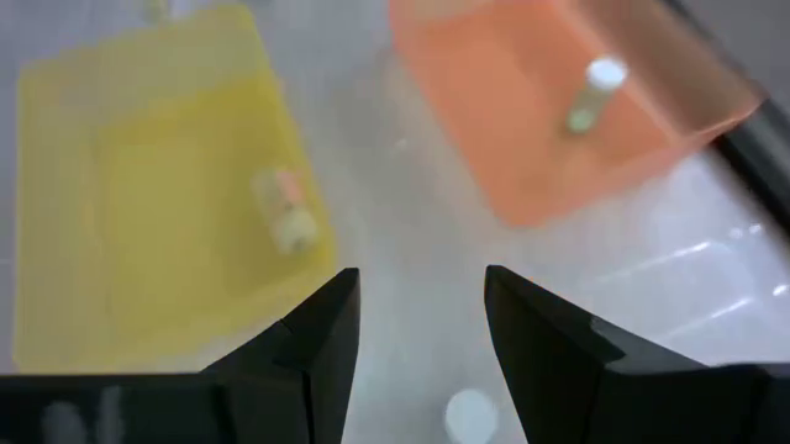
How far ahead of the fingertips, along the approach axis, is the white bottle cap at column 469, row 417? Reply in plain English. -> Measured along the approach axis, the fingertips are short of the white bottle cap at column 469, row 417 by 5.3 cm.
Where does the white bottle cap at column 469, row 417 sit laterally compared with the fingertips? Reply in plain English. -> I need to move sideways to line up with the white bottle cap at column 469, row 417, and the move is 2.6 cm right.
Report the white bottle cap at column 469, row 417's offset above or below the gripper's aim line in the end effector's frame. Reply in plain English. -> In the tool frame, the vertical correction needed to align with the white bottle cap at column 469, row 417 is 10.4 cm down.
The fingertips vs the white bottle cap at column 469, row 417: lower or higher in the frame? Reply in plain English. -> In the frame, the fingertips appear higher than the white bottle cap at column 469, row 417.
